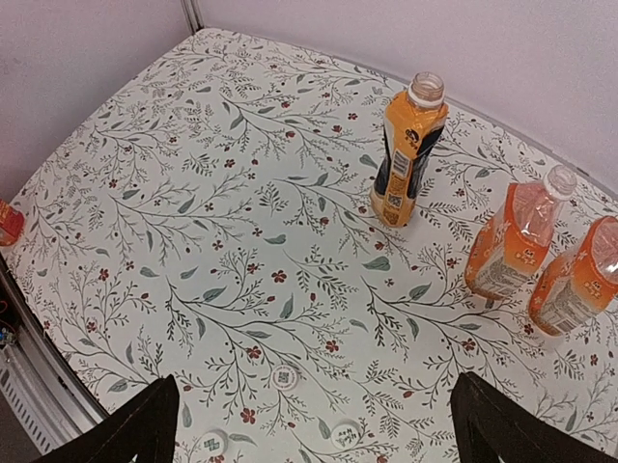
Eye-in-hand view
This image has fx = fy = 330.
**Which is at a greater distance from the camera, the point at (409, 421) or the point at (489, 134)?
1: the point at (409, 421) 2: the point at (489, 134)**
2

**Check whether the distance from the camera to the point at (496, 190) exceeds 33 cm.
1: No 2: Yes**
2

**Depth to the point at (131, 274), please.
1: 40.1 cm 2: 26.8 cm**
1

